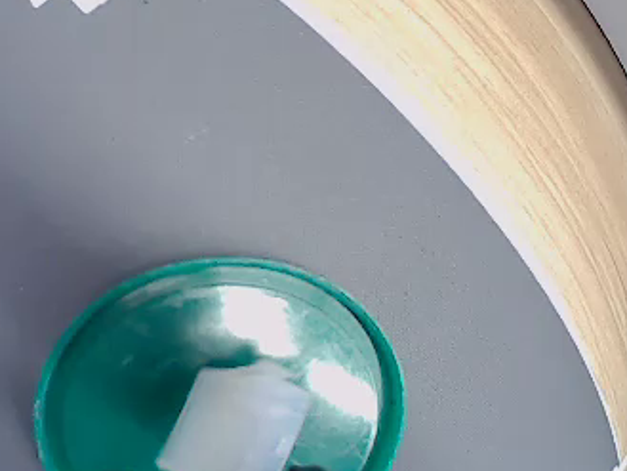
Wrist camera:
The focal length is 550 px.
**Check if the spot at pixel (300, 307) is closer to camera than the spot at pixel (547, 44).**
Yes

**Check if the spot at pixel (174, 222) is closer to camera than the spot at pixel (606, 283).**
Yes

**What is the distance between the camera and the spot at pixel (323, 204)?**
About 12.0 centimeters.

**What depth does the camera see the spot at pixel (490, 445) at?**
13.6 centimeters from the camera.

**Guess how far the spot at pixel (326, 248) is from the lens.**
It's about 12.0 centimeters away.

**If you stretched a string from the spot at pixel (174, 222) straight to the spot at pixel (606, 283), how long would it be?**
14.5 centimeters

**Determine the distance from the spot at pixel (490, 445) to the spot at pixel (326, 248).**
Somewhere around 8.6 centimeters.

**How far do you reckon the spot at pixel (547, 44) is from the spot at pixel (300, 307)?**
They're about 11.1 centimeters apart.

